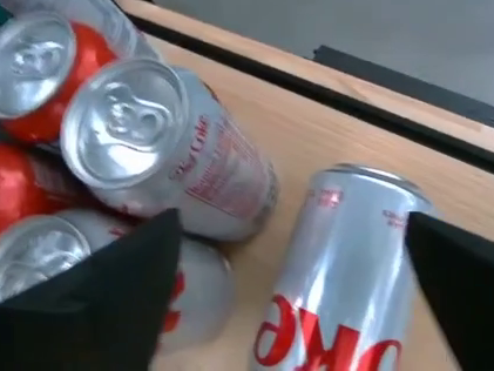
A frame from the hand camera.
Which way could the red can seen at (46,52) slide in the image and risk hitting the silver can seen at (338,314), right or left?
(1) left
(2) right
2
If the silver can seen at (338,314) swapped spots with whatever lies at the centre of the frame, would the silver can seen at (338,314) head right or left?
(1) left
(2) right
1
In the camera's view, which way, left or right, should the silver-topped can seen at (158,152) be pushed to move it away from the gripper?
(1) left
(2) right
1
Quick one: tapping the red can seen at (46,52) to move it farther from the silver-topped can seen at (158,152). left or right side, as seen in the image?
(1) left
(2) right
2
